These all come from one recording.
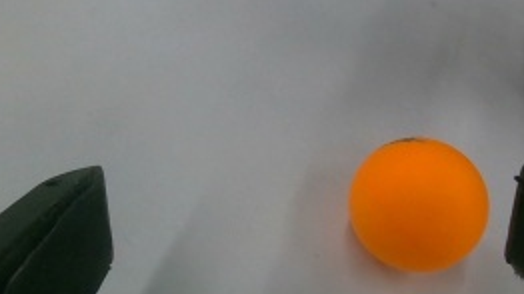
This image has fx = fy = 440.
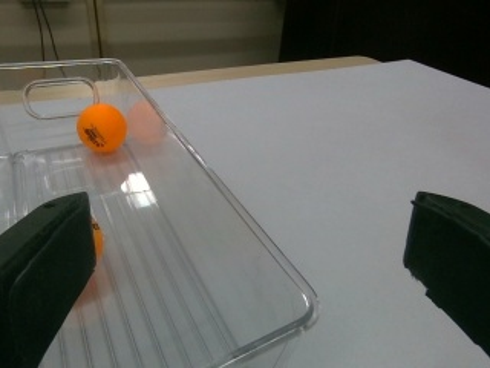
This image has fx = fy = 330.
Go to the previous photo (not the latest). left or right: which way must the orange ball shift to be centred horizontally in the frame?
left
